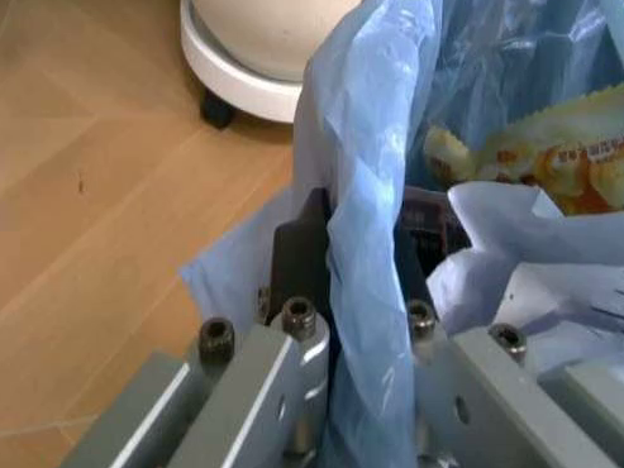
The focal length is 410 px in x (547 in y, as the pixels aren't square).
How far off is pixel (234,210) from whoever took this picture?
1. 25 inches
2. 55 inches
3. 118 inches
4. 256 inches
1.
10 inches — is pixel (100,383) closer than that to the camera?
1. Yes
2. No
2.
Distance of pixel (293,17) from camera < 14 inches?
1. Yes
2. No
2.
